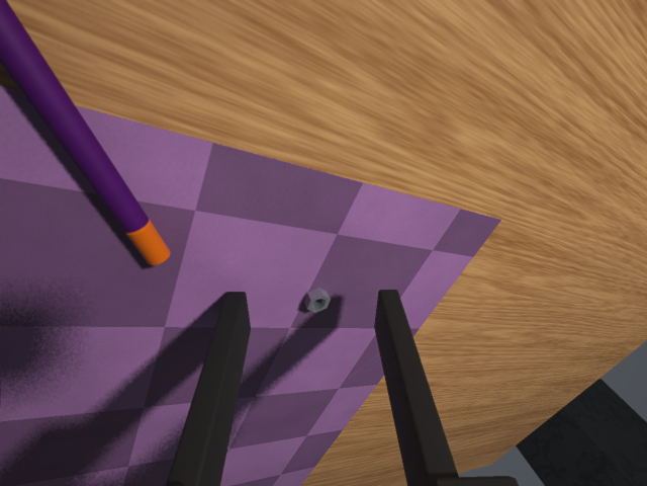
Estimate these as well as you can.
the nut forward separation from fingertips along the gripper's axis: 12mm.
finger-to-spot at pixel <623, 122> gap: 165mm.
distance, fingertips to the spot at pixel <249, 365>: 53mm.
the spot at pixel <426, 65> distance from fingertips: 98mm.
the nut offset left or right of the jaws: Right 2mm.
